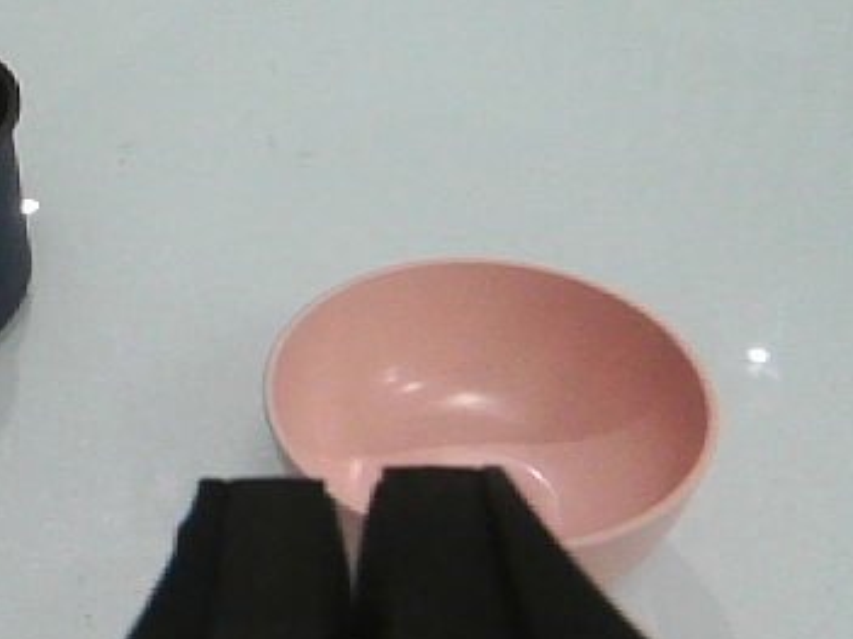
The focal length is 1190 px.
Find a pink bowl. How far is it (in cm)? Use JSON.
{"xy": [528, 372], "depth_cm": 41.2}
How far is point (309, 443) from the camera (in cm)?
37.8
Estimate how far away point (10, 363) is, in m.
0.458
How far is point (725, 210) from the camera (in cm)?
54.9
